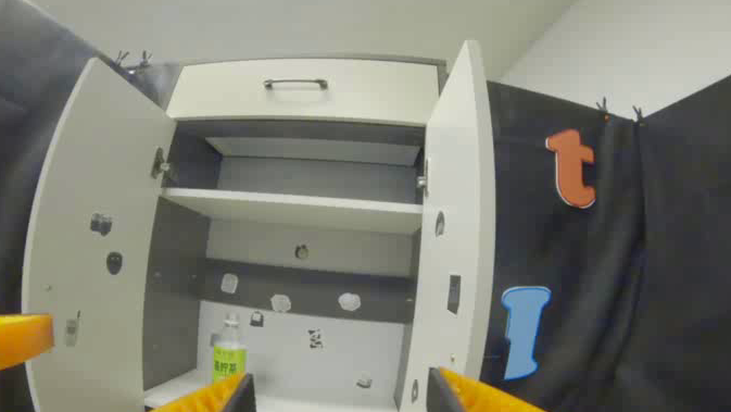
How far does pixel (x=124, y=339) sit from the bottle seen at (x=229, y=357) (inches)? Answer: Approx. 8.2in
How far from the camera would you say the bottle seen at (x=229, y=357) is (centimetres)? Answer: Approx. 56.4cm
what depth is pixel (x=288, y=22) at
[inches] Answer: Approx. 74.5in
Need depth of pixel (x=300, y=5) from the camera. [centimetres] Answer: Approx. 175.7cm
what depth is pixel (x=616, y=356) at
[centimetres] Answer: Approx. 80.2cm
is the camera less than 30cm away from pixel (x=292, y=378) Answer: No
